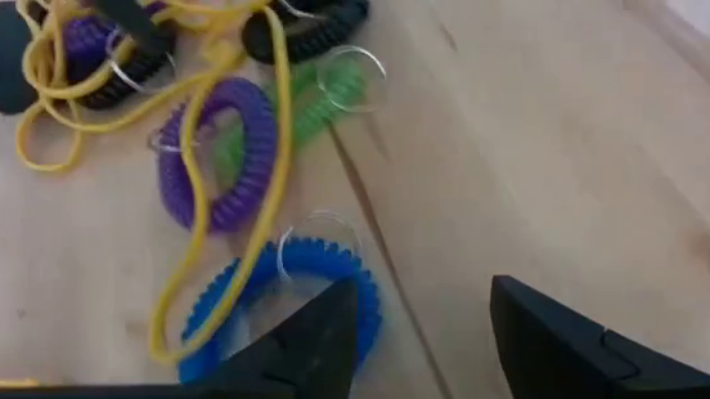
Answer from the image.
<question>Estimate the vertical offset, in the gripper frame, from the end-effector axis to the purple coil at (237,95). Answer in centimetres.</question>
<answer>4.9 up</answer>
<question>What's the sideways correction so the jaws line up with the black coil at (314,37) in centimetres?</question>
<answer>3.9 to the left</answer>
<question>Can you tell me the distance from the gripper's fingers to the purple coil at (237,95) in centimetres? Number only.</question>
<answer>9.3</answer>
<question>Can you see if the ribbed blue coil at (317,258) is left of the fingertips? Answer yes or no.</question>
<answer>yes</answer>
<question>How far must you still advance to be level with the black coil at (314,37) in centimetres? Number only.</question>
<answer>6.6</answer>
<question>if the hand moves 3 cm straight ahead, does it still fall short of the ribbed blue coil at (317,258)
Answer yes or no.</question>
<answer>no</answer>
